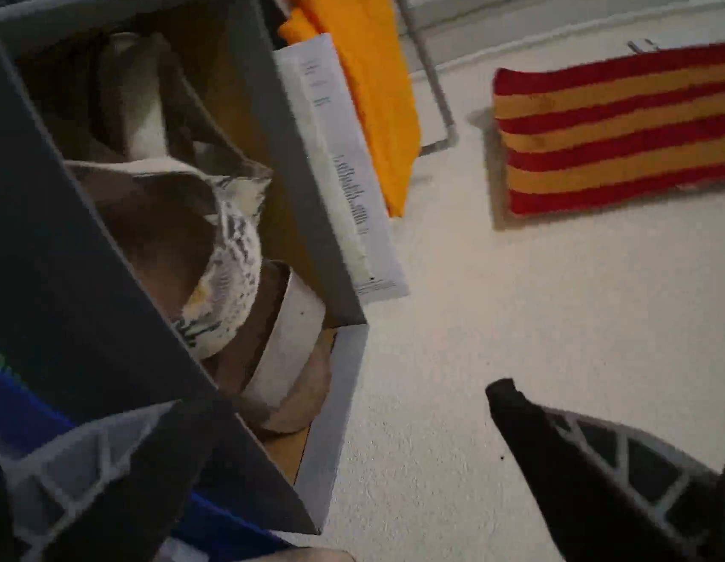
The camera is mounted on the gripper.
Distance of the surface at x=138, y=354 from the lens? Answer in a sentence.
The surface at x=138, y=354 is at a depth of 14.4 cm.
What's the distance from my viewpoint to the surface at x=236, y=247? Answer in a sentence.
From the viewpoint of this photo, the surface at x=236, y=247 is 17.6 cm away.
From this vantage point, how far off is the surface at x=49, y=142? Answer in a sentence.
The estimated depth of the surface at x=49, y=142 from the camera is 10.2 cm.
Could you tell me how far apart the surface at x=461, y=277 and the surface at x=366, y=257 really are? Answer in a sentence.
As the crow flies, the surface at x=461, y=277 to the surface at x=366, y=257 is 15.5 cm.
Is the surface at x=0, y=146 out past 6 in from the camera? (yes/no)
no
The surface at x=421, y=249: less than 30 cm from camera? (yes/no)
no
